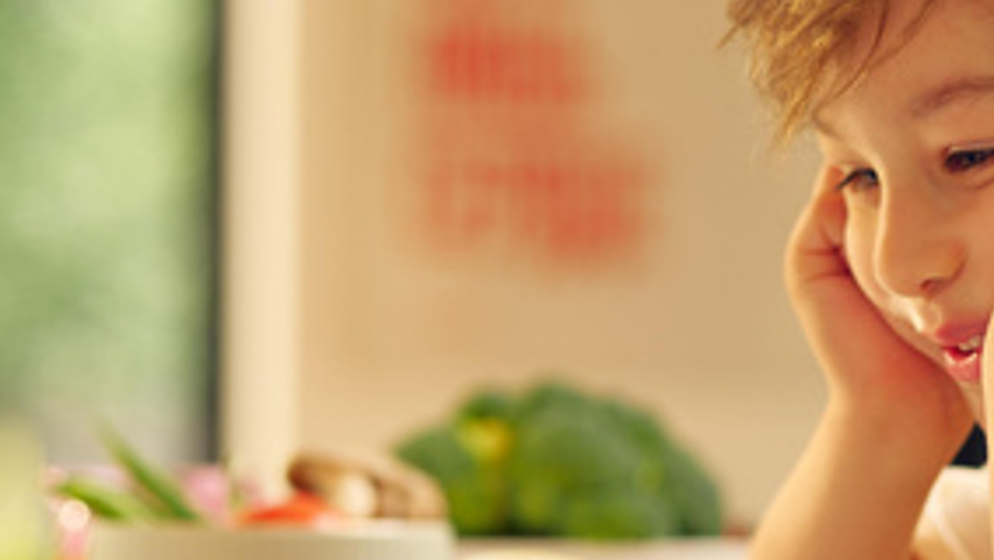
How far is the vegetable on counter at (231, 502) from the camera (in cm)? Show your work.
Edge pixels: (66, 473), (447, 513)
True size ≈ 19.2 cm
Size in the image = √((447 − 66)² + (513 − 473)²) = 383 px
Focal length ≈ 2730 px
Distance from the camera = focal length × true size ÷ size in the image = 2730 × 19.2 ÷ 383 = 136.9 cm
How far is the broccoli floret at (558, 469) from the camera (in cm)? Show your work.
Edge pixels: (398, 459), (700, 461)
True size ≈ 16.2 cm
Size in the image = √((700 − 398)² + (461 − 459)²) = 302 px
Distance from the camera = focal length × true size ÷ size in the image = 2730 × 16.2 ÷ 302 = 146.4 cm
